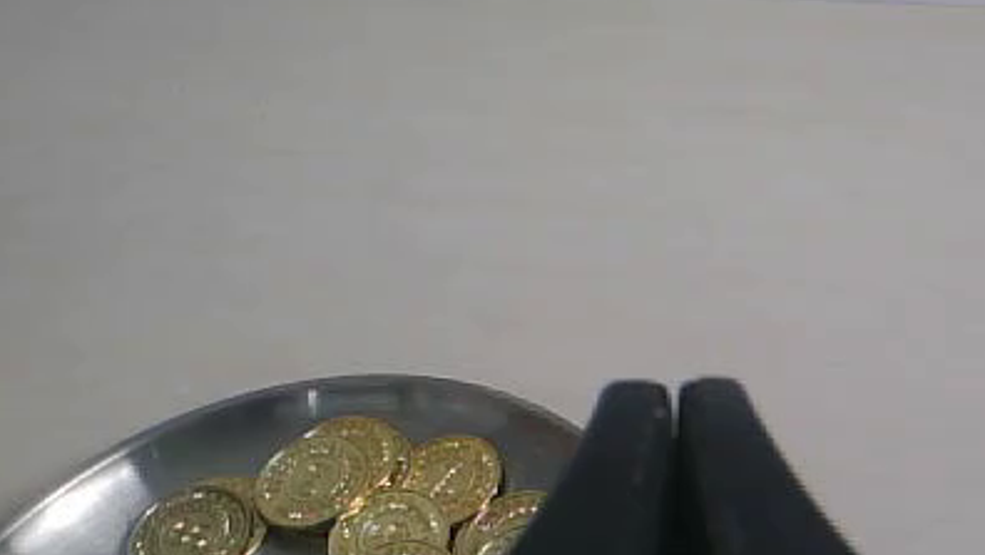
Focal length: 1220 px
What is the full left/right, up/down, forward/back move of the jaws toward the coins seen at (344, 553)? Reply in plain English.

Your fingertips get to the coins seen at (344, 553) if you move the hand 8.8 cm to the left, 16.4 cm down and 18.7 cm forward.

